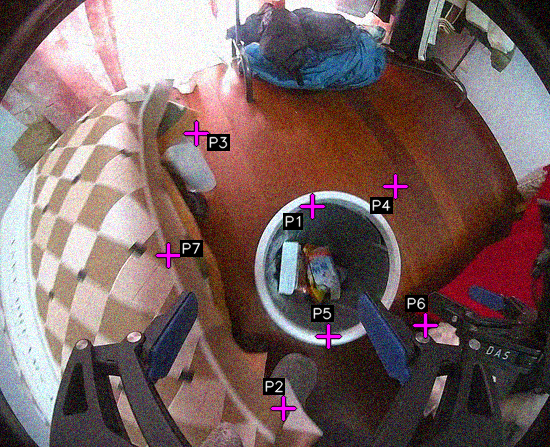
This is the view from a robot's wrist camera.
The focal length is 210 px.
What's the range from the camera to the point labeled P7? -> 18.7cm
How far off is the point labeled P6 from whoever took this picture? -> 54.4cm
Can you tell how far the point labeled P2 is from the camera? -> 18.0cm
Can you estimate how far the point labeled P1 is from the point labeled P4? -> 46.6cm
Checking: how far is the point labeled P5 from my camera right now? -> 28.9cm
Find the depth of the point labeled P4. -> 63.4cm
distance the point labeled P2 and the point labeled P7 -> 21.0cm
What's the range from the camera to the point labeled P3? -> 64.6cm
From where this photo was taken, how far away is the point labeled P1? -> 34.7cm
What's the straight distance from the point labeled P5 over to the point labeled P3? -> 71.8cm
